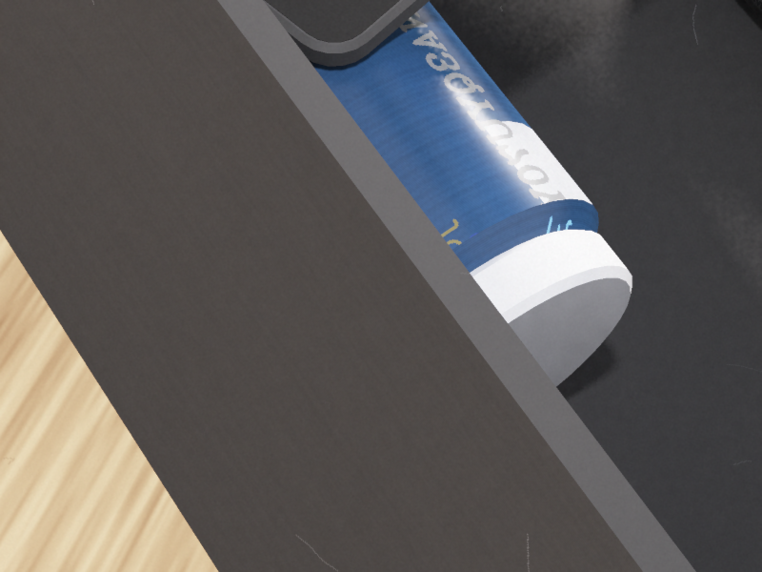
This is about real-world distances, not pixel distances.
Tell me how far it is between pixel (74, 282) and pixel (178, 114). Reply in plain English.
Around 0.072 meters, point to point.

Checking: how far is pixel (172, 223) from my camera right now? Reply in plain English.
About 0.388 meters from the camera.

Tell me the distance from the viewpoint to pixel (74, 282). Reply in plain English.
I'd estimate 0.430 meters.

